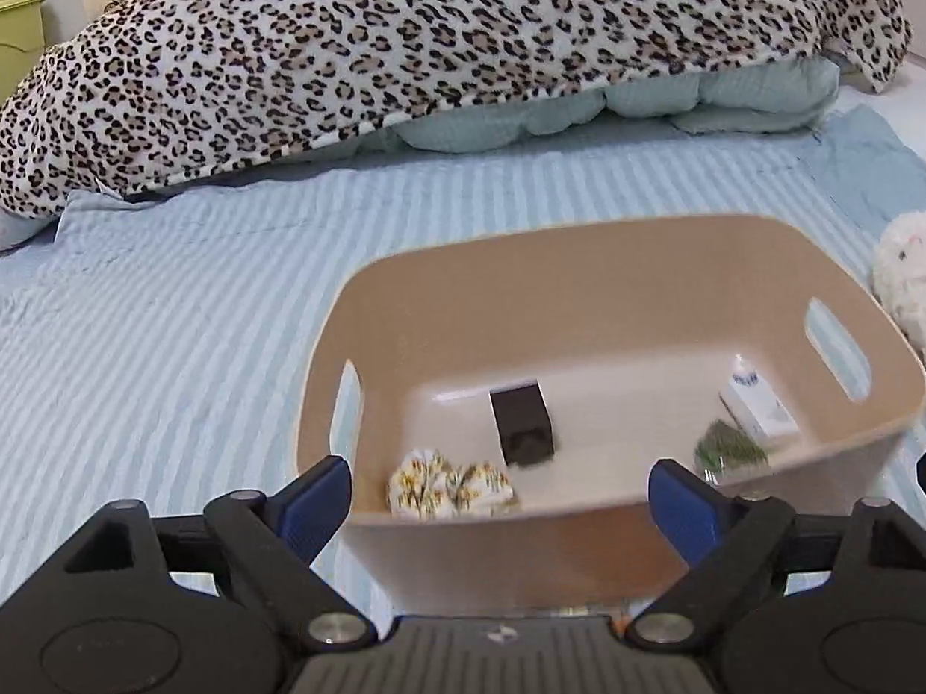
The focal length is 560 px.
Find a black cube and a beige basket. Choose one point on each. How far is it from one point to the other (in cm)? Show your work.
Black cube: pixel (522, 424), depth: about 33.7 cm
Beige basket: pixel (575, 263), depth: about 36.0 cm
Difference in the image plane: about 10.7 cm
Depth difference = 36.0 - 33.7 = 2.3 cm
Straight-line distance = sqrt(difference in the image plane^2 + depth difference^2) = sqrt(10.7^2 + 2.3^2) = 10.9 cm
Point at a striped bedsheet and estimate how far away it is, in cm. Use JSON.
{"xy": [128, 351], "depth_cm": 45.0}
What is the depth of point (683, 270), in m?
0.365
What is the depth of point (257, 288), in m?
0.517
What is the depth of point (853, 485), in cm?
21.5
